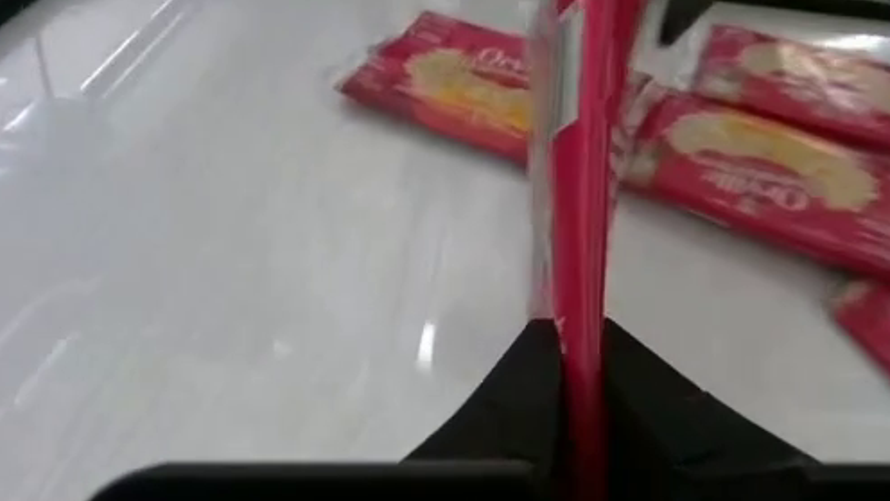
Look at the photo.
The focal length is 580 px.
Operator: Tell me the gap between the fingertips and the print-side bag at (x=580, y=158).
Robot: 0.036 m in a straight line.
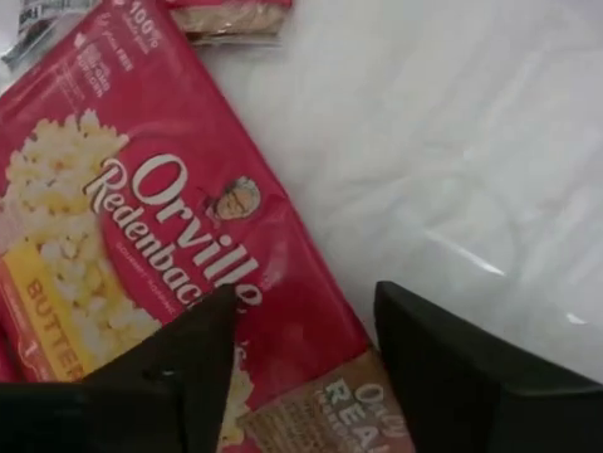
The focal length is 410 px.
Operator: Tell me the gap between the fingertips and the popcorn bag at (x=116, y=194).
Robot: 0.060 m in a straight line.
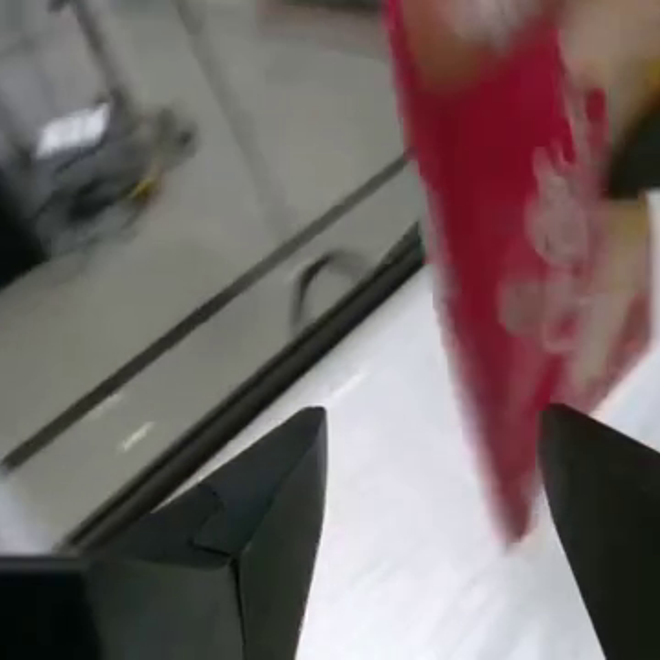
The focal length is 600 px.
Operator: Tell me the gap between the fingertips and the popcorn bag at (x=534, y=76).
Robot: 0.083 m in a straight line.
